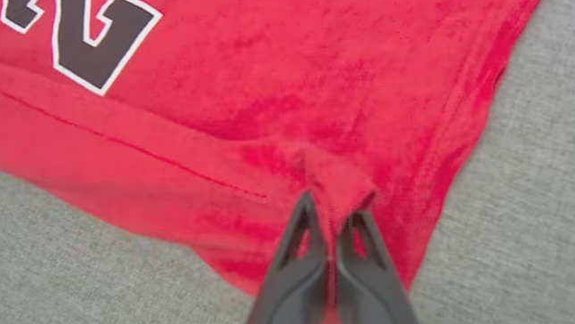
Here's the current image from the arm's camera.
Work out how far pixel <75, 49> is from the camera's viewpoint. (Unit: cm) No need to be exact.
Looks like 21 cm.

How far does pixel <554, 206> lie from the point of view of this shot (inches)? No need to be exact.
Maybe 6 in.

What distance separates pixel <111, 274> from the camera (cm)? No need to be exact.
Estimated at 17 cm.

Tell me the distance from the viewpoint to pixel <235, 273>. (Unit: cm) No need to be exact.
It's roughly 16 cm from the lens.

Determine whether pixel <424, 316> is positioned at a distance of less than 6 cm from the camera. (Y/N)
N.

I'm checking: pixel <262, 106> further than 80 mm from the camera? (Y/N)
Y.

